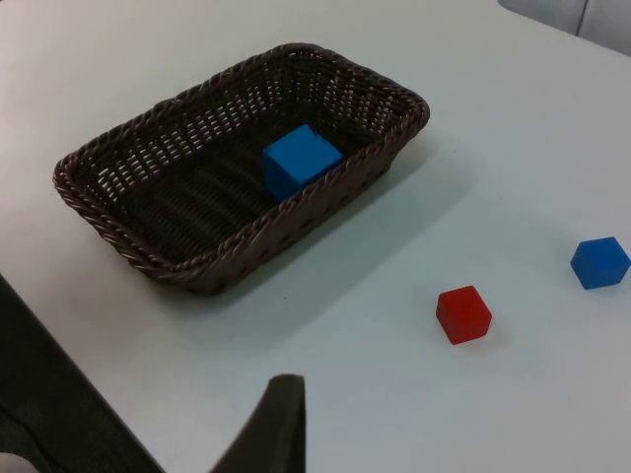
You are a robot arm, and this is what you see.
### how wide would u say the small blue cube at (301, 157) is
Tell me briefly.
Maybe 2.6 inches.

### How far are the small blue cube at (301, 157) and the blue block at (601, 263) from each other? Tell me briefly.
About 9.8 inches.

